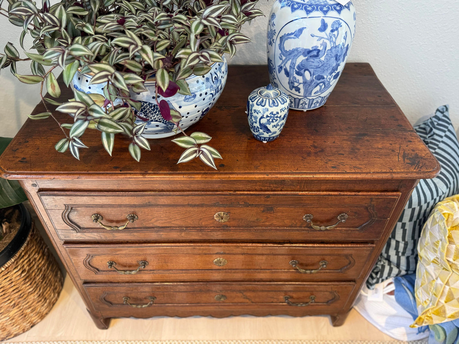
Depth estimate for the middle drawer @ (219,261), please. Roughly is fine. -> That's 134 cm.
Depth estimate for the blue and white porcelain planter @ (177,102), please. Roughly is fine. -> That's 104 cm.
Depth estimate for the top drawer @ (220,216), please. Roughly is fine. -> That's 119 cm.
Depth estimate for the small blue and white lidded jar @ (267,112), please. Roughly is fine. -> That's 108 cm.
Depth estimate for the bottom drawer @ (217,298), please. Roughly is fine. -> That's 149 cm.
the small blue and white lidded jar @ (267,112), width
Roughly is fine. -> Just about 11 cm.
